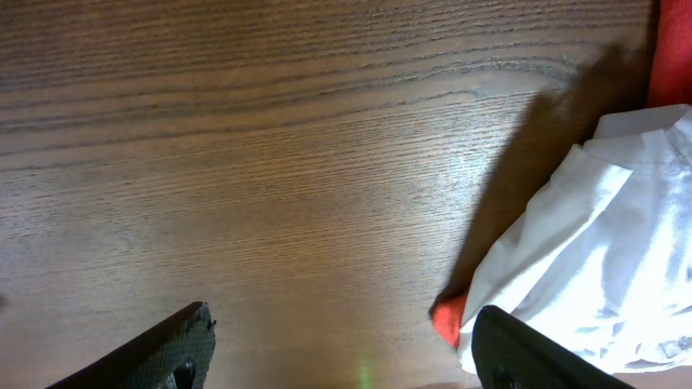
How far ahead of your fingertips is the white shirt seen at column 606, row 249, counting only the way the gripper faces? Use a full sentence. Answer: Along the gripper's pointing direction, the white shirt seen at column 606, row 249 lies ahead of the fingertips by 7.3 cm.
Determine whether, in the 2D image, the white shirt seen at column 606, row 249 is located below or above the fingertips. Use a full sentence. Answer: In the 2D image, the white shirt seen at column 606, row 249 is above the fingertips.
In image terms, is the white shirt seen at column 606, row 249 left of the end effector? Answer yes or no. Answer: No
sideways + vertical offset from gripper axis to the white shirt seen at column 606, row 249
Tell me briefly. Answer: Shift 12.9 cm to the right and 2.5 cm down.
